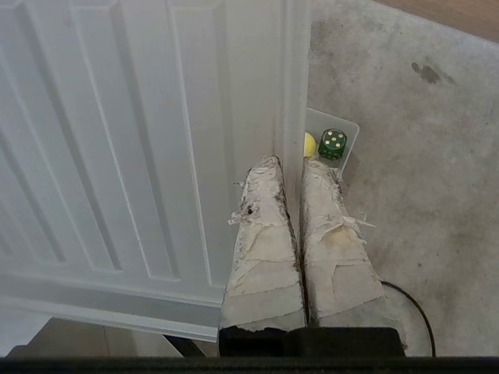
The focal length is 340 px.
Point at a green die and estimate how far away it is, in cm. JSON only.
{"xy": [333, 139], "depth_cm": 68.1}
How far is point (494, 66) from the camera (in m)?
0.767
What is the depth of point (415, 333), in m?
0.602
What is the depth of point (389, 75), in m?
0.781
